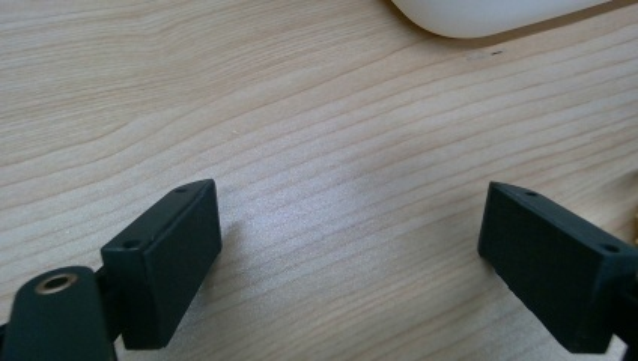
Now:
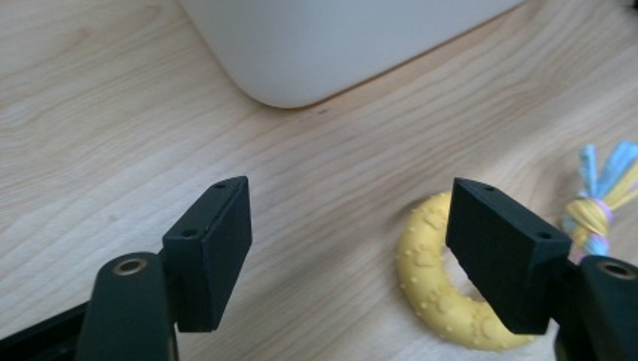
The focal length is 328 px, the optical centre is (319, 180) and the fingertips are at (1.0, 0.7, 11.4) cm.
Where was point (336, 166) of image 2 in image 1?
[520, 112]
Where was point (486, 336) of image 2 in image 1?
out of view
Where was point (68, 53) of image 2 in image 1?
out of view
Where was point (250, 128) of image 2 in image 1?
[406, 60]
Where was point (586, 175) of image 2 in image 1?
out of view
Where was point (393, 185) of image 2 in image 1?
[606, 145]
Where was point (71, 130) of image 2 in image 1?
[203, 41]
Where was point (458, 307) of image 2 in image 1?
out of view
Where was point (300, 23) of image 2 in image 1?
out of view
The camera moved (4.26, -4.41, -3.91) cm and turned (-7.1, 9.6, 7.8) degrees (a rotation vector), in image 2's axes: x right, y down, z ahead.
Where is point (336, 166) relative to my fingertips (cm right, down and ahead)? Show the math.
In image 1: (520, 112)
Lens distortion: small
Without the rotation = (520, 112) rotated by (7.1, -9.6, -7.8) degrees = (444, 53)
Shift in y = 53 - 166 = -113 px
Pixels from centre = 53 - 180 = -127 px
Depth = (focal length · move down - pixels from centre · move ahead) / shift = (328 · (-4.41) - (-127) · (-3.91)) / (-113) = (-1446.48 - 496.57) / (-113) = -1943.05 / (-113) = 17.2 cm
Right of the camera = (x - centre x) · depth / focal length = (336 - 319) · 17.2 / 328 = 0.9 cm
Down from the camera = (y - centre y) · depth / focal length = (166 - 180) · 17.2 / 328 = -0.7 cm
Offset = (right, down, depth) - fingertips = (0.9, -0.7, 17.2) - (1.0, 0.7, 11.4) = (-0.1, -1.4, 5.8) cm
Would the fingertips close on that exact spot? no
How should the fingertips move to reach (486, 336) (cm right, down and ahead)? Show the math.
In image 1: out of view, so can't triangulate
Estimated depth ≈ 12.9 cm
Right of the camera = (x - centre x) · depth / focal length = (486 - 319) · 12.9 / 328 = 6.6 cm
Down from the camera = (y - centre y) · depth / focal length = (336 - 180) · 12.9 / 328 = 6.1 cm
Offset = (right, down, depth) - fingertips = (6.6, 6.1, 12.9) - (1.0, 0.7, 11.4) = (5.6, 5.4, 1.5) cm
Would the fingertips close on that exact spot? no
